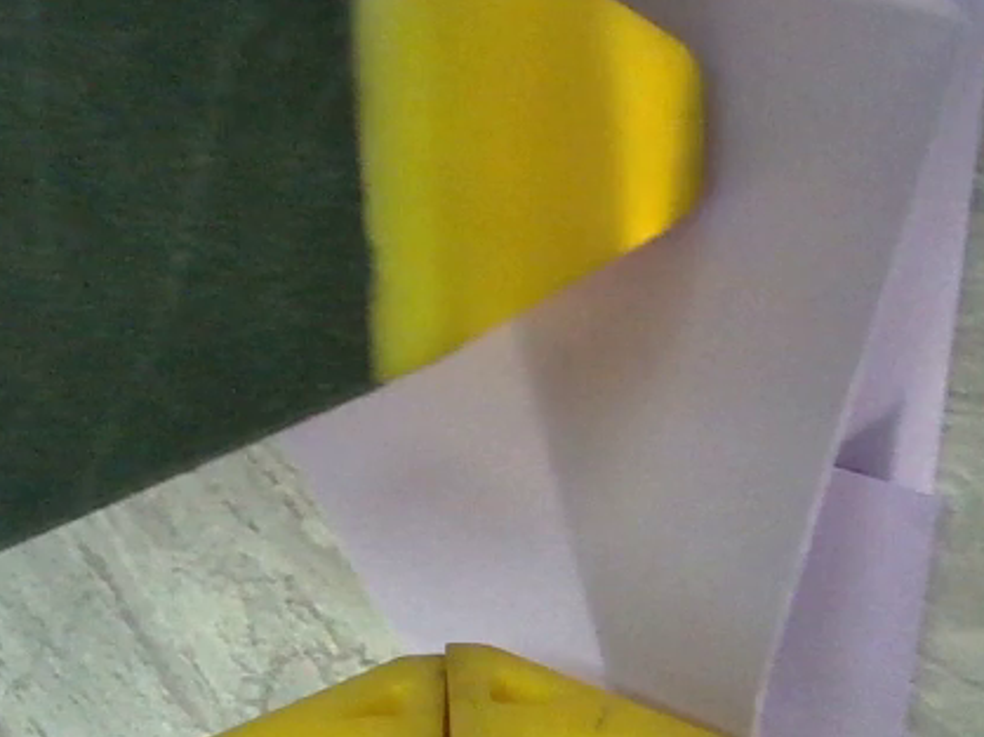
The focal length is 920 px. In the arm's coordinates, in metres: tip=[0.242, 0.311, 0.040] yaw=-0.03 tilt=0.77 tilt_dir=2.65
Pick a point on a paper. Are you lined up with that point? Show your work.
Paper: pixel (716, 394)
Going straight down, the gripper lands at: (574, 619)
Error right in the picture ≈ 0.018 m
Error up in the picture ≈ 0.030 m
Picture right, in the arm's axes = (cos(yaw), sin(yaw)) = (cos(-0.03), sin(-0.03)) = (1.000, -0.030)
Picture up, in the arm's axes = (-sin(yaw), cos(yaw)) = (0.030, 1.000)
Move = error right × picture right + error up × picture up = 0.018 × (1.000, -0.030) + 0.030 × (0.030, 1.000) = (0.019, 0.029) m
Goal = tip + move = (0.242, 0.311) + (0.019, 0.029) = (0.261, 0.340) m
Length of the move = √(0.019² + 0.029²) = 0.035 m
Lined up (within 0.02 m)? 0.035 ≥ 0.02, so no
